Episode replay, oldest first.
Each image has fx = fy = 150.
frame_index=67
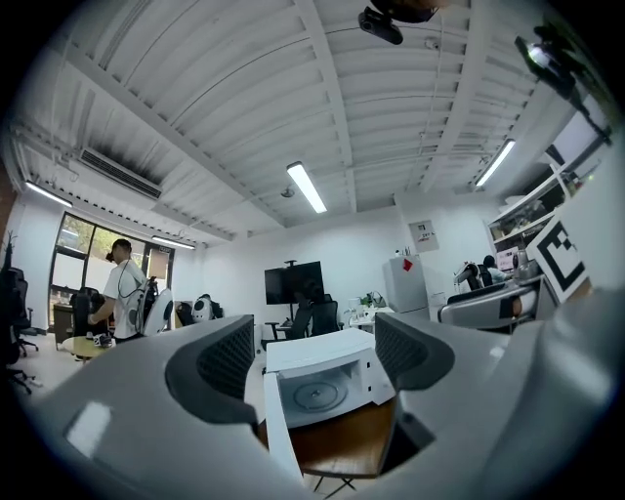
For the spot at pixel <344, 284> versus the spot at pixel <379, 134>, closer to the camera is the spot at pixel <379, 134>.
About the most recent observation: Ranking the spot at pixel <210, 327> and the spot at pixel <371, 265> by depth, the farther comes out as the spot at pixel <371, 265>.
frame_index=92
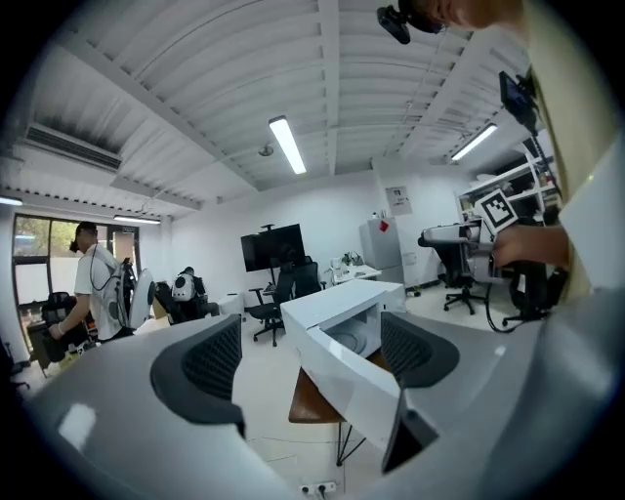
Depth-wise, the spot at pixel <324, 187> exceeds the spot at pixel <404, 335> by 2.99 m.
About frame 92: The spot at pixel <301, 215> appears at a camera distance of 3.01 m.
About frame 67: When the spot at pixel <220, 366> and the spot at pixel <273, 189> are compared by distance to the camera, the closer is the spot at pixel <220, 366>.
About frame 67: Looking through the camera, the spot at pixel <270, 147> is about 1.75 m away.
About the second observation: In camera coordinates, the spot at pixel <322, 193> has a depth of 3.03 m.
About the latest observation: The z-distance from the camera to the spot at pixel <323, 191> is 3.04 m.
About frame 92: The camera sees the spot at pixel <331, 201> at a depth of 3.01 m.
